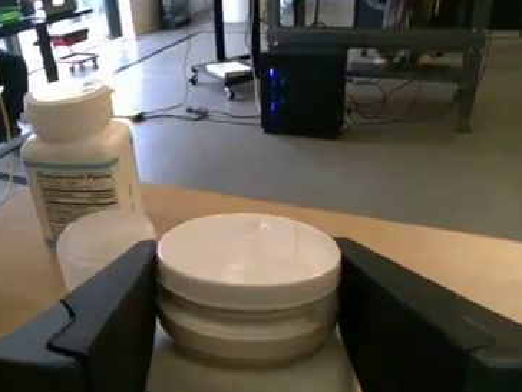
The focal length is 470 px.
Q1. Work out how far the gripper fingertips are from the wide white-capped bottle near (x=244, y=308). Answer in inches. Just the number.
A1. 1.0

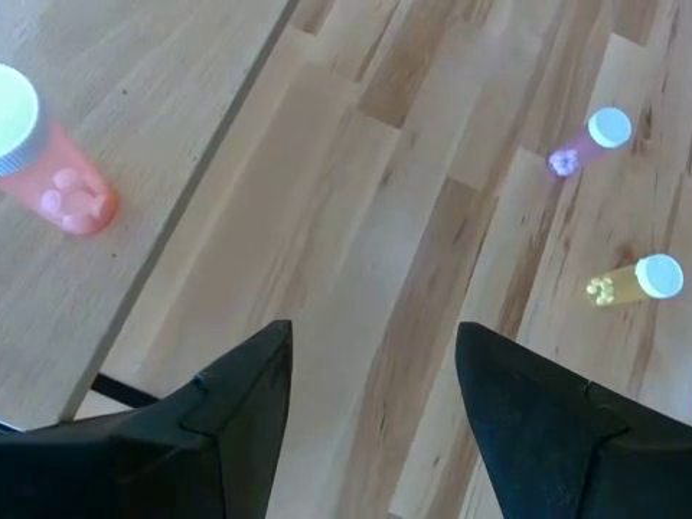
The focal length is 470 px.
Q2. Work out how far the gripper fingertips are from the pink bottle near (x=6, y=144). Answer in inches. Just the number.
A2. 3.8

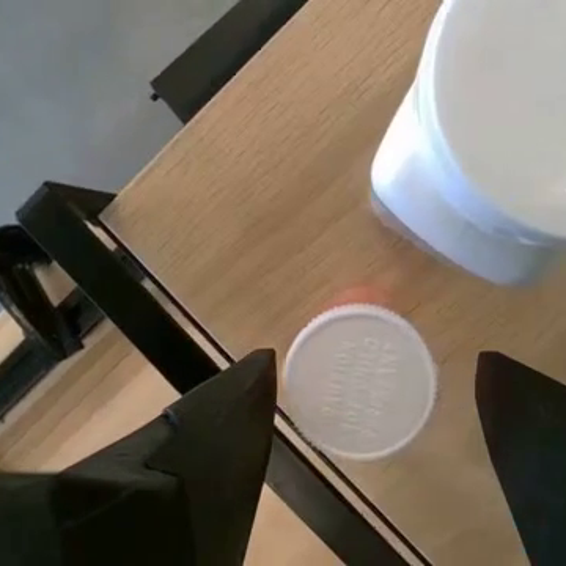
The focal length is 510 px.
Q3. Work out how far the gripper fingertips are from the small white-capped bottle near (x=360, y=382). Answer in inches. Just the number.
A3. 0.6

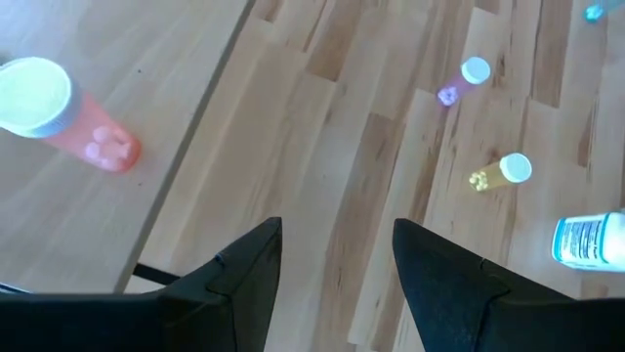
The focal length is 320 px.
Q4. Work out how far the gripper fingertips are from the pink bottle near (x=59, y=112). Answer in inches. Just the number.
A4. 4.1

